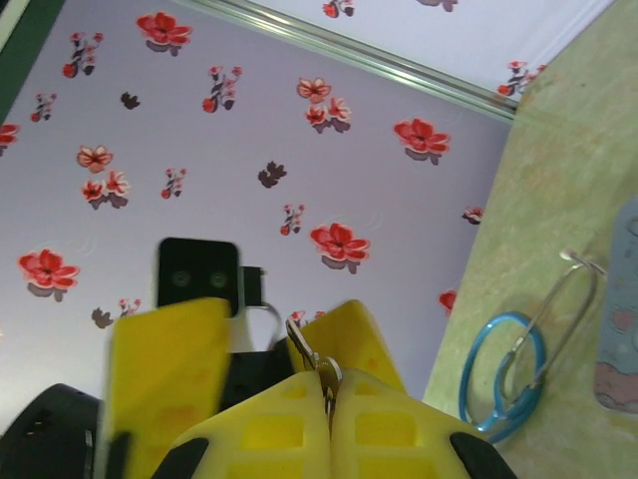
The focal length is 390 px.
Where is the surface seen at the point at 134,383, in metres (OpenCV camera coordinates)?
(-0.046, 0.035, 0.094)

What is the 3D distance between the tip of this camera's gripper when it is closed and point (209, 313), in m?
0.036

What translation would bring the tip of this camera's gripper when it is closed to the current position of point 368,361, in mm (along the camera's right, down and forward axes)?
(13, 1, 27)

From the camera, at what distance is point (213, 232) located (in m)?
0.747

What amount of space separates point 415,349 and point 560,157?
41.0 centimetres

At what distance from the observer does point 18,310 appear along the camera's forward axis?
70.4 centimetres

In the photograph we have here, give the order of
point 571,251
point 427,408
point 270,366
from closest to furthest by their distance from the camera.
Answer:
1. point 427,408
2. point 270,366
3. point 571,251

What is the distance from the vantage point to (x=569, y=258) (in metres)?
0.374

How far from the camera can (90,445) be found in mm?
192

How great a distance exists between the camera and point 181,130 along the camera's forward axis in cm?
77.2

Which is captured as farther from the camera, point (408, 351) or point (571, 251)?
point (408, 351)

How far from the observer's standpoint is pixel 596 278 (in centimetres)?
34.1

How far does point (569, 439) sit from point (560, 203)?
26.3 centimetres

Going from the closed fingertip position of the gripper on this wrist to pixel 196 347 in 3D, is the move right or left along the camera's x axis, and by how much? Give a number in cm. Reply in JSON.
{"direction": "left", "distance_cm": 3.3}

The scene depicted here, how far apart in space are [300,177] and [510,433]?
553 mm

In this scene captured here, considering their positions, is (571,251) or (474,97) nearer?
(571,251)

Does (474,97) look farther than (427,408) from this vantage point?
Yes

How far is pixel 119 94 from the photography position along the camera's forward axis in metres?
0.777

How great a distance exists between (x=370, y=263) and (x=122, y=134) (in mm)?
553

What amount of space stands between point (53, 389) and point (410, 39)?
76.3 cm

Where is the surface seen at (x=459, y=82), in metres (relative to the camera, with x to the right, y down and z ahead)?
(0.278, -0.320, 0.782)

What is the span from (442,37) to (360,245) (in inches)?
16.03

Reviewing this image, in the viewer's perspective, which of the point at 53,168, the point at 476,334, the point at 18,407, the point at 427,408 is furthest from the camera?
the point at 53,168

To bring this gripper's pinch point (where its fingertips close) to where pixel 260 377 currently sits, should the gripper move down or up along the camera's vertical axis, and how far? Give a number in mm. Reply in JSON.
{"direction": "down", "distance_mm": 26}

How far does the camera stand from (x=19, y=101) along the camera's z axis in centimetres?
76.4

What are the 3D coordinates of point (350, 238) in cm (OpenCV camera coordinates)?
(5.5, -0.4, 75.6)

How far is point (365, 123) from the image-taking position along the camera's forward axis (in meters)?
0.792
